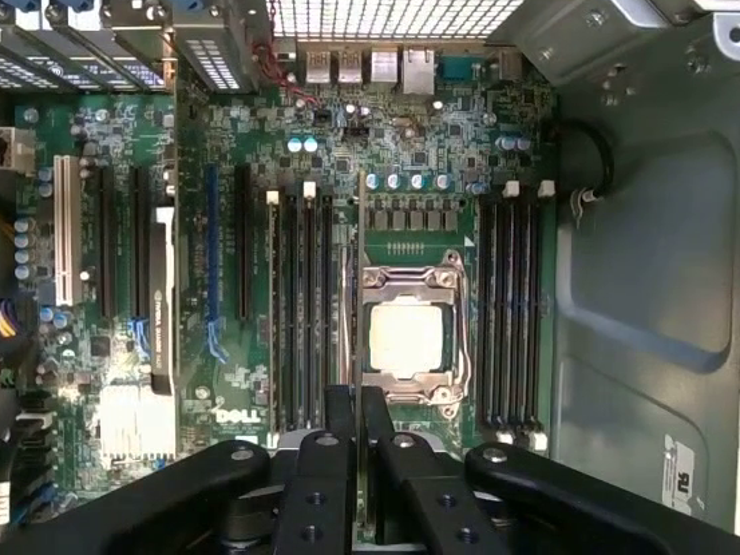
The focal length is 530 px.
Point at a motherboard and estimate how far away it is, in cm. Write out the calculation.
Position in the image: (229, 254)
Opposite edges: (20, 287), (550, 263)
Apparent size = sqrt((550 - 20)^2 + (287 - 263)^2) = 531 px
Real size ≈ 31.7 cm
Distance from the camera = focal length * real size / apparent size = 530 * 31.7 / 531 = 31.6 cm
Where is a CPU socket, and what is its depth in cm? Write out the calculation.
Position in the image: (414, 306)
Opposite edges: (413, 267), (417, 402)
Apparent size = sqrt((417 - 413)^2 + (402 - 267)^2) = 135 px
Real size ≈ 8.1 cm
Distance from the camera = focal length * real size / apparent size = 530 * 8.1 / 135 = 31.8 cm
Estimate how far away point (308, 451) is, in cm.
10.4
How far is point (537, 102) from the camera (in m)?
0.312
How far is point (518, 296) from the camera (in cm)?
31.3
